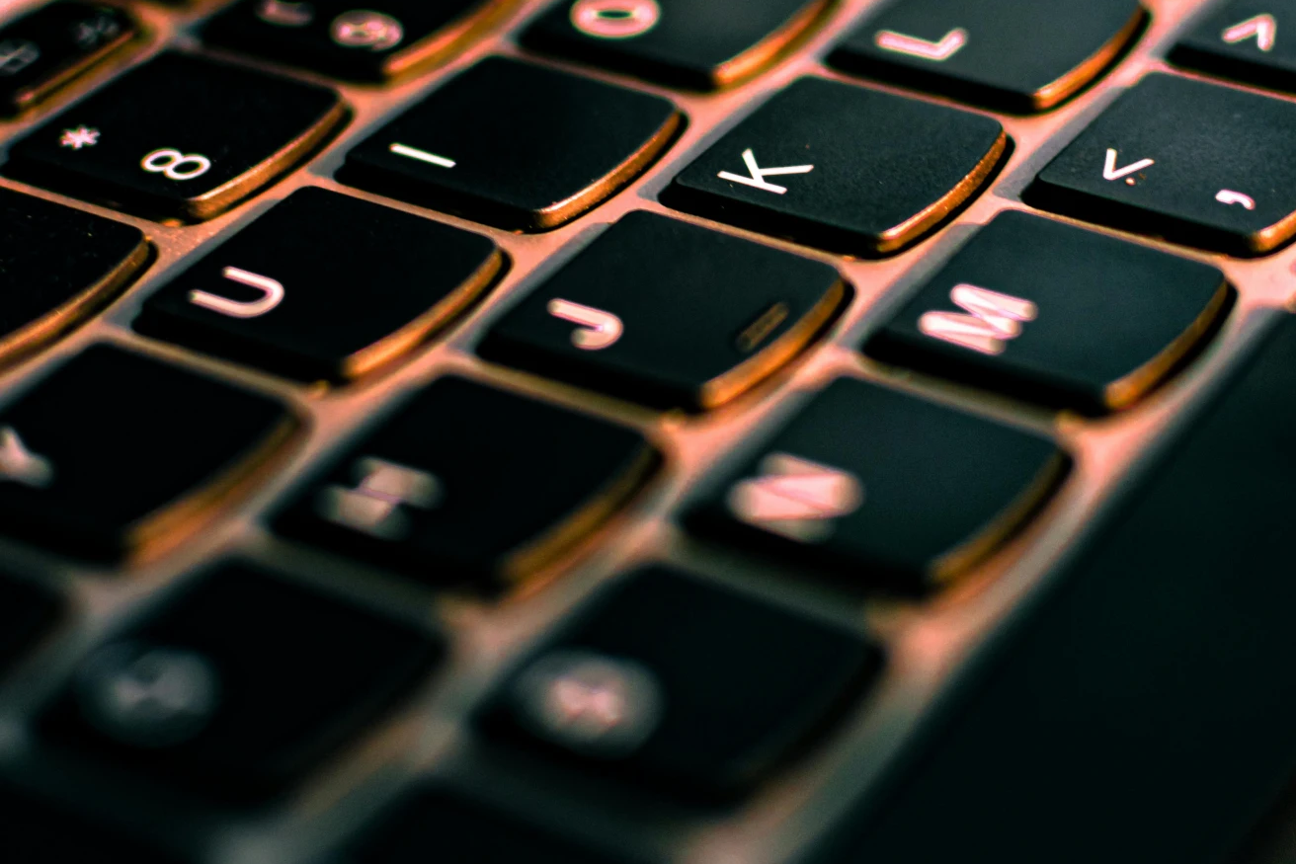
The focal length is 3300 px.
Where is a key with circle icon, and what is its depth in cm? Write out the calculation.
Location: (686, 19)
Opposite edges: (523, 35), (829, 4)
Span in pixels = sqrt((829 - 523)**2 + (35 - 4)**2) = 308 px
Actual span ~ 1.7 cm
Depth = focal length * actual span / span in pixels = 3300 * 1.7 / 308 = 18.2 cm
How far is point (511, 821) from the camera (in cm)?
12.8
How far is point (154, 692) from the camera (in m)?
0.134
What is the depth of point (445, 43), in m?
0.182
